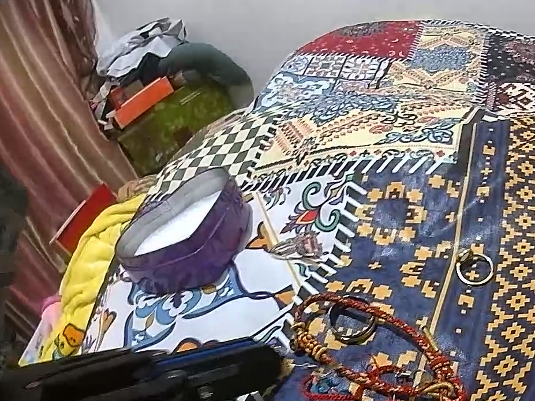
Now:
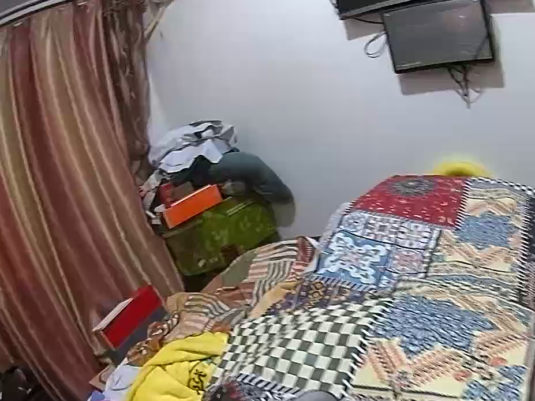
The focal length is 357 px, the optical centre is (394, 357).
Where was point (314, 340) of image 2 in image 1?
[224, 143]
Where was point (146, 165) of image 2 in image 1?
[95, 78]
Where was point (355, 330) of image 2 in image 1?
[267, 120]
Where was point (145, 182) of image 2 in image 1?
[95, 95]
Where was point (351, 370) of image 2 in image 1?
[257, 156]
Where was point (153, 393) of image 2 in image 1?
[86, 263]
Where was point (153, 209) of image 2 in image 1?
[105, 116]
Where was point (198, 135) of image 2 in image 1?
[145, 35]
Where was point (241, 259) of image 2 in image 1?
[193, 138]
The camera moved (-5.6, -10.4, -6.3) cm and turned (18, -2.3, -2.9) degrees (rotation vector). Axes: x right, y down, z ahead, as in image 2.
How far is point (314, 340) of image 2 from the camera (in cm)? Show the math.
Same point in image 1: (224, 143)
Lens distortion: too large to triangulate
Depth by eye ≈ 39.7 cm
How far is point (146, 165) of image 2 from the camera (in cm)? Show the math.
Same point in image 1: (95, 78)
Lens distortion: too large to triangulate
Depth by eye ≈ 150.2 cm
